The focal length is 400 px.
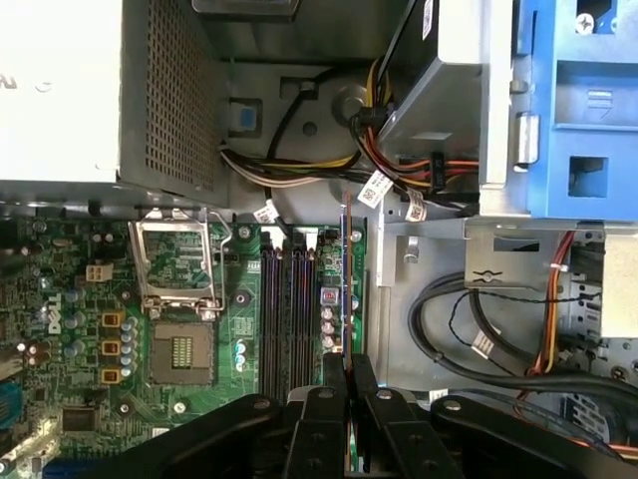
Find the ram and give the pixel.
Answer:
(346, 270)

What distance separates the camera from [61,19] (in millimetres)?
111

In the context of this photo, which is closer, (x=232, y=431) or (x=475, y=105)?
(x=232, y=431)

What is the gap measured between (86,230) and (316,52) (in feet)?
0.605

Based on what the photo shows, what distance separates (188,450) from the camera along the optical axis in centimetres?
8.5

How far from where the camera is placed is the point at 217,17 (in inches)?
4.60

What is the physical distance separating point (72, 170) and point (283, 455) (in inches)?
3.94

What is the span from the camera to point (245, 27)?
21.5 cm

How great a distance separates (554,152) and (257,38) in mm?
185

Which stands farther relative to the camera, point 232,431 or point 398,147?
point 398,147

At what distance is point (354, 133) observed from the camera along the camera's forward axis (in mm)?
205

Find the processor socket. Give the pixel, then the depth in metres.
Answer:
[180,300], 0.251 metres

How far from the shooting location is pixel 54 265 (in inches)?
9.99

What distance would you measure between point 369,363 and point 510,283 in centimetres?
11.2

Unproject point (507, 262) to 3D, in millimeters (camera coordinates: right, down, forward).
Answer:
(105, 11, 218)

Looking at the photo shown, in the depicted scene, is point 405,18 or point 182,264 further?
point 182,264

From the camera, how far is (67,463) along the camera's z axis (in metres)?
0.257

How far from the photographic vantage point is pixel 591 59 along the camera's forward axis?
10.3 cm

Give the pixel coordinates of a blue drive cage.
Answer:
[578,111]

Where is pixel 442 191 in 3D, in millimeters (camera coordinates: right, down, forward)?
(77, -33, 248)
